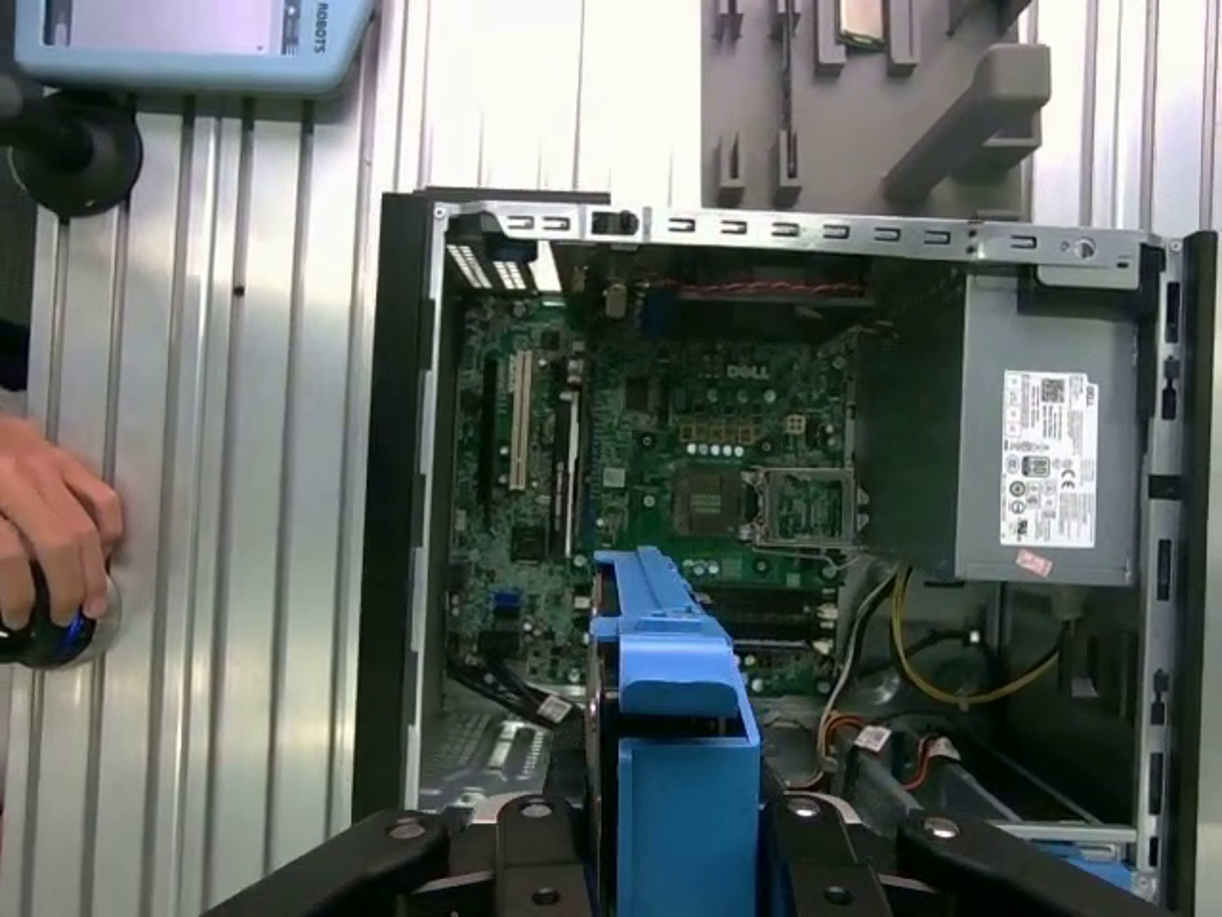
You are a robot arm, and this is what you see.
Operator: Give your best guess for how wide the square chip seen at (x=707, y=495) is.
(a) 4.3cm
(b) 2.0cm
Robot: (a) 4.3cm
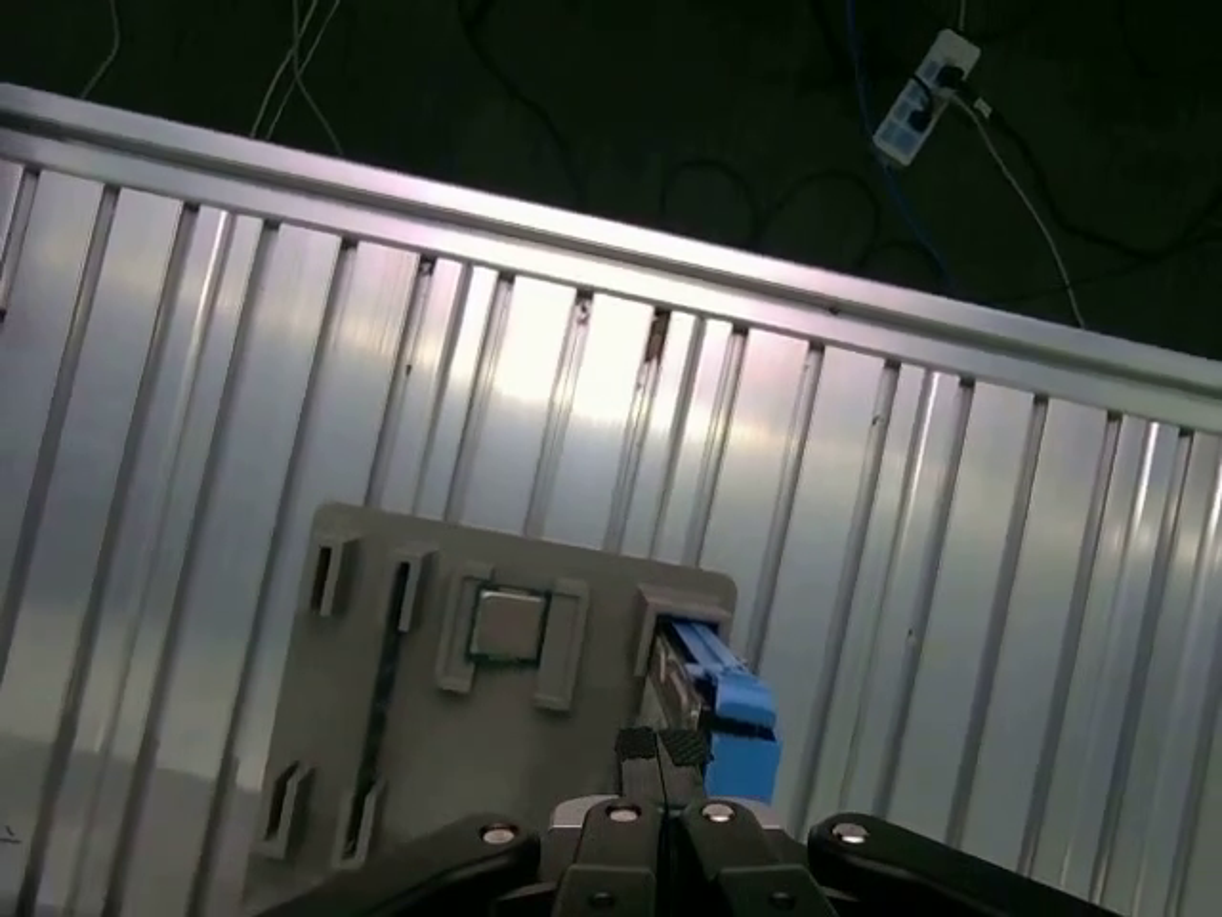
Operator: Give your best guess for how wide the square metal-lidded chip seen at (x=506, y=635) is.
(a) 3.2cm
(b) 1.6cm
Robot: (a) 3.2cm
